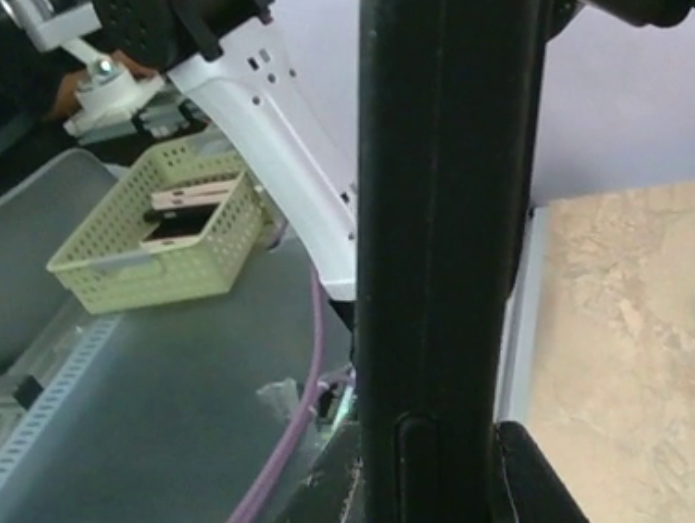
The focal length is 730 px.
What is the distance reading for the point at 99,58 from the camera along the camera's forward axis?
4.696 feet

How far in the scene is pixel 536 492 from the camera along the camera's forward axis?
6.7cm

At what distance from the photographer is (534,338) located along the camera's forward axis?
2.037 ft

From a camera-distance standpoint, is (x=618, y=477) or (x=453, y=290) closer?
(x=453, y=290)

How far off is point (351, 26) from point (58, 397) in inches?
19.94

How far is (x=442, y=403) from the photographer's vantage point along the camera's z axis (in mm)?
61

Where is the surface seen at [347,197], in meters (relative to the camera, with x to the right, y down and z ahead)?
(0.001, -0.043, 0.492)

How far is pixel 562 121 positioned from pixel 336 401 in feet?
1.229

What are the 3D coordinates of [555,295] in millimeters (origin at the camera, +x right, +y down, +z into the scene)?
(190, 31, 651)

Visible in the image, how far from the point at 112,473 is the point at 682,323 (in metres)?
0.520

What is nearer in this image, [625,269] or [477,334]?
[477,334]

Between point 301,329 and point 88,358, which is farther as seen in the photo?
point 88,358

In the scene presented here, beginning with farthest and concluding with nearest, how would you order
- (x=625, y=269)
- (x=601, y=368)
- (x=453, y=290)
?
(x=625, y=269) → (x=601, y=368) → (x=453, y=290)

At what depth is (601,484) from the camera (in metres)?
0.493

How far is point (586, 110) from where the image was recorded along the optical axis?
0.733m

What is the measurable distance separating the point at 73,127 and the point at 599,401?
1.220 meters

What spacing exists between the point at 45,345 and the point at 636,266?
68.7 centimetres

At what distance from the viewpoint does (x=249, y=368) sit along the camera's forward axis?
73.6 cm

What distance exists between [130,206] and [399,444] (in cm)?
99.1

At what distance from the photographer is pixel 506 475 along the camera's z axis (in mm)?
70

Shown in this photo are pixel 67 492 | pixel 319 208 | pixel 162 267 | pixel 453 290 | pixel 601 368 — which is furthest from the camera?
pixel 162 267

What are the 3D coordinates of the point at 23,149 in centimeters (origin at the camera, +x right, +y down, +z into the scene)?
(-157.0, -55.3, 368.3)

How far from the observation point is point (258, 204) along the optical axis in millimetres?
913
